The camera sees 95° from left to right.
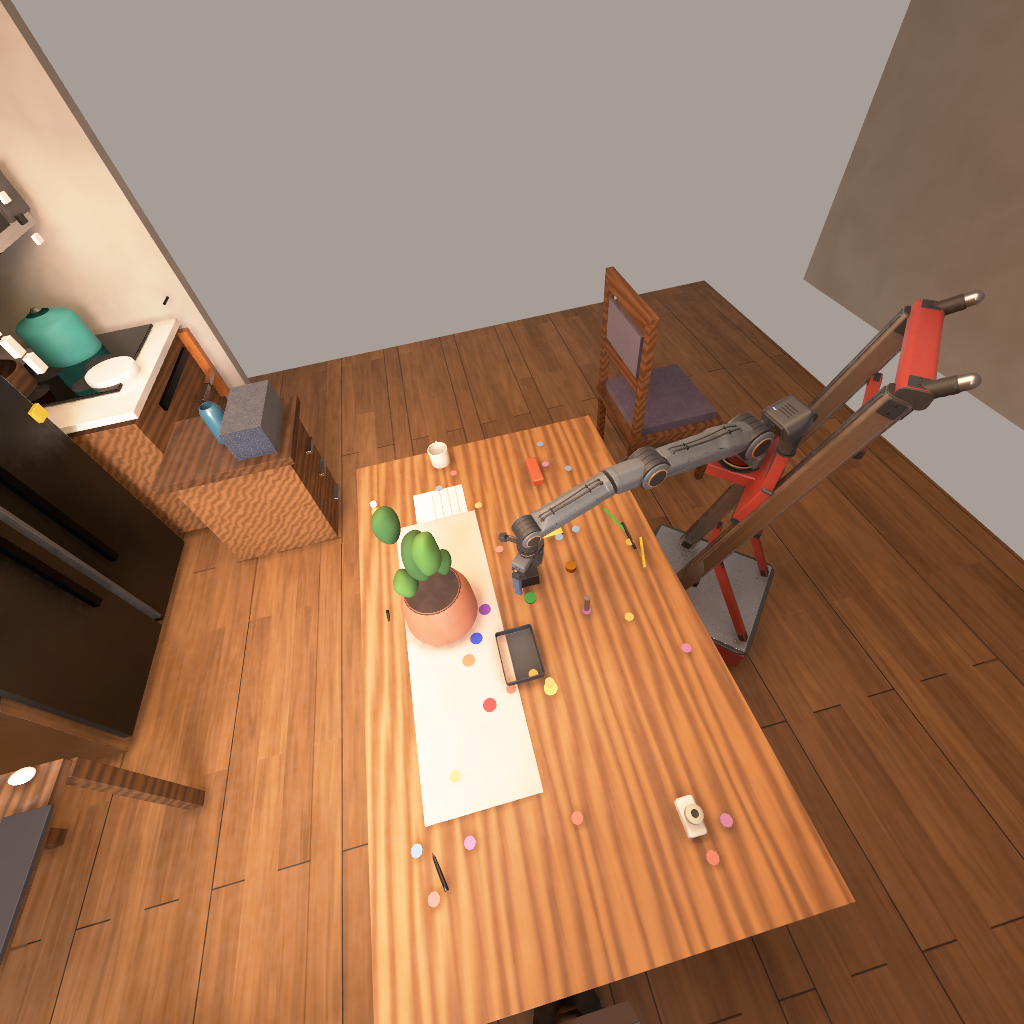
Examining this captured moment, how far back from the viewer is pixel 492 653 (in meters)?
1.573

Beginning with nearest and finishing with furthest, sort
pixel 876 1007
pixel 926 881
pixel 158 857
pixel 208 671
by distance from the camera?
pixel 876 1007 < pixel 926 881 < pixel 158 857 < pixel 208 671

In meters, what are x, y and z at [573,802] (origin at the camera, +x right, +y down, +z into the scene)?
(0.170, 0.805, 1.290)

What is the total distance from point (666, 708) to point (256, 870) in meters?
1.781

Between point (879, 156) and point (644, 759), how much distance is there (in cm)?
453.3

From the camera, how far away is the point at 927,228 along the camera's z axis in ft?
10.518

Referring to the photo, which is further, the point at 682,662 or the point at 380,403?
the point at 380,403

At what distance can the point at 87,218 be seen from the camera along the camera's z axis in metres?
2.536

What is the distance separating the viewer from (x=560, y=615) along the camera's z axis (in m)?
1.645

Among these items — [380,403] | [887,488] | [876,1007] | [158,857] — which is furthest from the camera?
[380,403]

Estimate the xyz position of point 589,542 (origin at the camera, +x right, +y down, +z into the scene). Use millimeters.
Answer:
(304, 120, 1828)

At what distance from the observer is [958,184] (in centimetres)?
296.8

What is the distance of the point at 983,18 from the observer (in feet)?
8.719

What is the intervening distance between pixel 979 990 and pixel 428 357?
4502 mm

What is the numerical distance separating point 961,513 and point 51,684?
14.755ft

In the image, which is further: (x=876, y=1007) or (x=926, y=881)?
(x=926, y=881)

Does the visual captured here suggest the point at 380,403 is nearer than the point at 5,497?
No

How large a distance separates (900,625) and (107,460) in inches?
164.10

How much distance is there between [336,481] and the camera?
10.619 ft

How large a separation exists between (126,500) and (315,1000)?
2.446 meters

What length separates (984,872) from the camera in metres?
1.669

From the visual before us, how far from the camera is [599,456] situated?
83.40 inches

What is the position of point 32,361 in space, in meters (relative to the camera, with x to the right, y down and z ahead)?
(-2.161, -0.678, 2.098)
